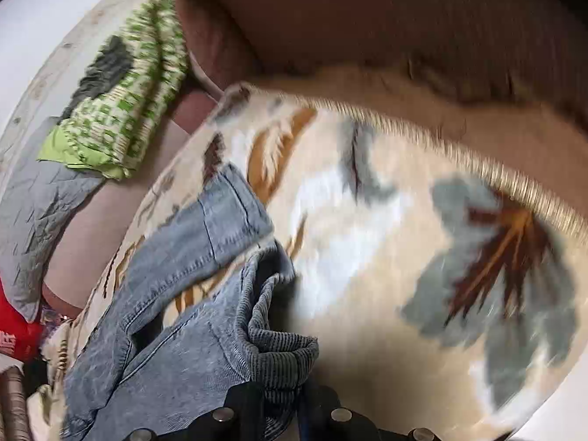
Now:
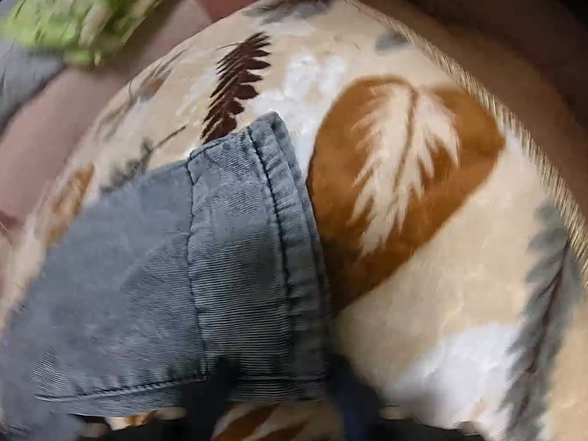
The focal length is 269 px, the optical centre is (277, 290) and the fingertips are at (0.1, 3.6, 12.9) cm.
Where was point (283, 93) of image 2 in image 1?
[232, 155]
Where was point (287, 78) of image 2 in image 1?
[233, 148]
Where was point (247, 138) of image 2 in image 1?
[220, 176]
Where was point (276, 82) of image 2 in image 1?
[228, 152]
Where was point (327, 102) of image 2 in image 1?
[249, 149]
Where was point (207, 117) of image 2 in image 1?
[203, 180]
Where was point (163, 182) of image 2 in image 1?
[189, 212]
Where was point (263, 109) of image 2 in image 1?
[225, 163]
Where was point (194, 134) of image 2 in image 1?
[199, 189]
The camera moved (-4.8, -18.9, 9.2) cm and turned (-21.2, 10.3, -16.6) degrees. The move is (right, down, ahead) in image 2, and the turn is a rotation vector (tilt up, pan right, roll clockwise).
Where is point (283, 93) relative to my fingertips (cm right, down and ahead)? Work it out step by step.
Same point in image 1: (232, 155)
Lens distortion: large, but it mostly cancels out here
Without the rotation = (232, 155) rotated by (21.2, -10.3, 16.6) degrees = (231, -37)
Parallax in y = -37 − 93 = -130 px
Pixels from centre = -37 − 290 = -327 px
Depth = (focal length × move down − pixels from centre × move ahead) / parallax = (269 × (-18.9) − (-327) × 9.2) / (-130) = (-5084.1 − (-3008.4)) / (-130) = -2075.7 / (-130) = 16.0 cm
Right of the camera ≈ 0.4 cm
Down from the camera ≈ -14.6 cm
From the fingertips = (right, down, depth) − fingertips = (0.4, -14.6, 16.0) − (0.1, 3.6, 12.9) = (0.3, -18.2, 3.1) cm
Would the fingertips close on that exact spot? no
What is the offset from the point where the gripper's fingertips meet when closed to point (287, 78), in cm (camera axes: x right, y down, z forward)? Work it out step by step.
Same point in image 1: (233, 148)
Lens distortion: large, but it mostly cancels out here
Without the rotation = (233, 148) rotated by (21.2, -10.3, 16.6) degrees = (235, -49)
Parallax in y = -49 − 78 = -127 px
Pixels from centre = -49 − 290 = -339 px
Depth = (focal length × move down − pixels from centre × move ahead) / parallax = (269 × (-18.9) − (-339) × 9.2) / (-127) = (-5084.1 − (-3118.8)) / (-127) = -1965.3 / (-127) = 15.5 cm
Right of the camera ≈ 0.7 cm
Down from the camera ≈ -15.8 cm
From the fingertips = (right, down, depth) − fingertips = (0.7, -15.8, 15.5) − (0.1, 3.6, 12.9) = (0.6, -19.4, 2.6) cm
Would the fingertips close on that exact spot? no
